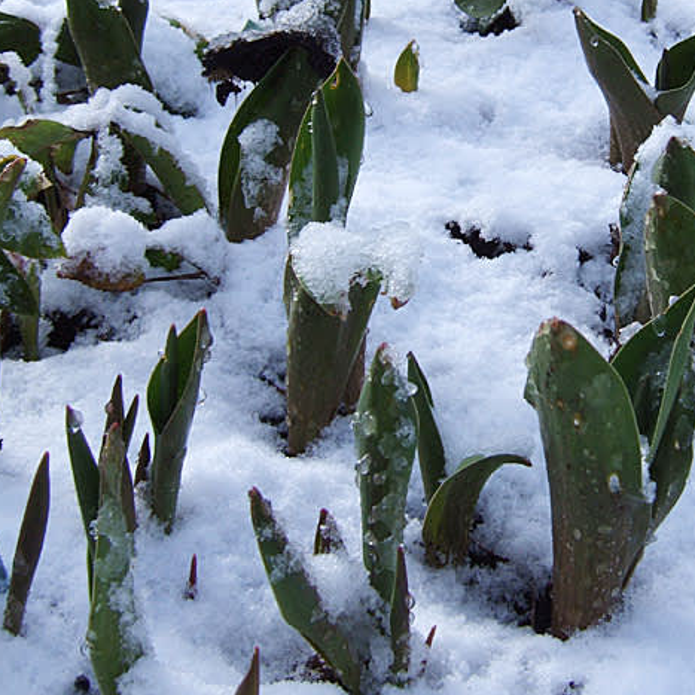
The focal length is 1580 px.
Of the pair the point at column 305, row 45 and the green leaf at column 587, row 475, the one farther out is the point at column 305, row 45.
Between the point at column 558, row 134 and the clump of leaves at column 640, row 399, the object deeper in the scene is the point at column 558, row 134.
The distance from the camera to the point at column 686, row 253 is 43.8 cm.
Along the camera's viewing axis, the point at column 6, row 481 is 43.7 cm out.
